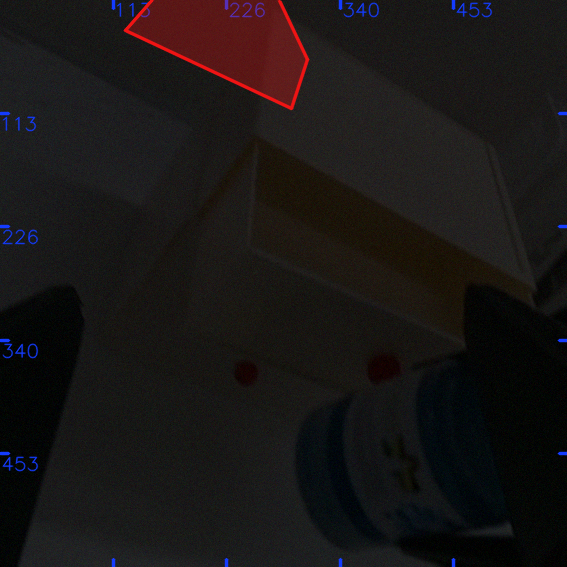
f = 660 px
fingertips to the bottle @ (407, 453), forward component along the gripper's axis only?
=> Approximately 0.6 cm
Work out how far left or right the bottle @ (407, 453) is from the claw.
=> Right 4.8 cm
